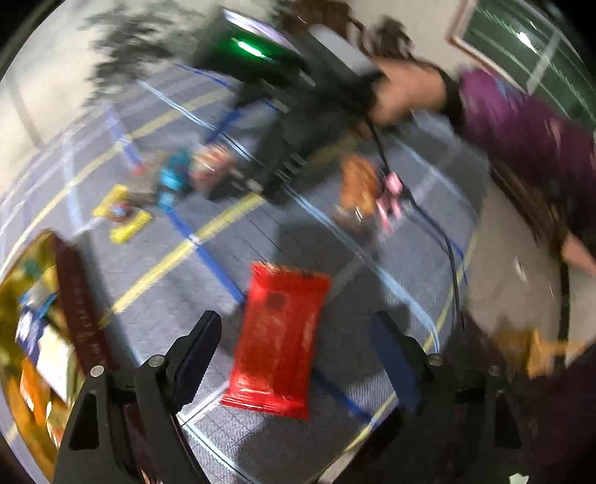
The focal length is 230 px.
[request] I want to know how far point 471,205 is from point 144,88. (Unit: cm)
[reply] ~67.9 cm
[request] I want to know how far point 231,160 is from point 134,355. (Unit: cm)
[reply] ~20.6 cm
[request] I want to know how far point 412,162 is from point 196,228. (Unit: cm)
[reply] ~30.3 cm
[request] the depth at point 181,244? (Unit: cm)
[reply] It's roughly 18.7 cm from the lens.
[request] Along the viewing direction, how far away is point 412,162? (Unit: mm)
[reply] Approximately 291 mm.
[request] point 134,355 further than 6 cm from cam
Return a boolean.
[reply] true
